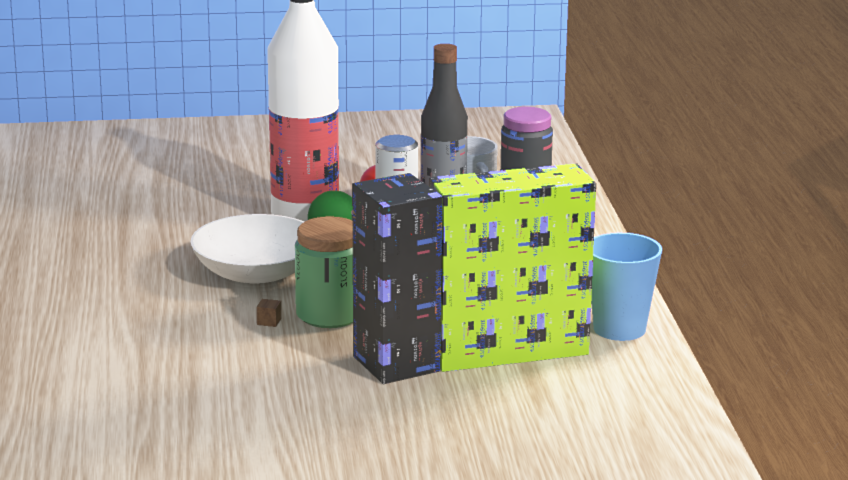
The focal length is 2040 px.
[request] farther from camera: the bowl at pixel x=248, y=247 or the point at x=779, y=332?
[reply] point at x=779, y=332
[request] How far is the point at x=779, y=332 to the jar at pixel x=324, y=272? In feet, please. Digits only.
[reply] 5.4
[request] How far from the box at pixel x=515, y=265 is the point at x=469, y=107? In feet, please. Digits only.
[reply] 2.8
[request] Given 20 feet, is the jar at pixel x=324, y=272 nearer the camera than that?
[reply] Yep
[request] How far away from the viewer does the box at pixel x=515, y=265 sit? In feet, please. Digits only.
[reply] 7.3
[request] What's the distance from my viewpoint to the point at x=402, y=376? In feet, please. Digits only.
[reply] 7.3
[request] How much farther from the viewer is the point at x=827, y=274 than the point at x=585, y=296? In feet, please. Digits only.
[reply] 5.7
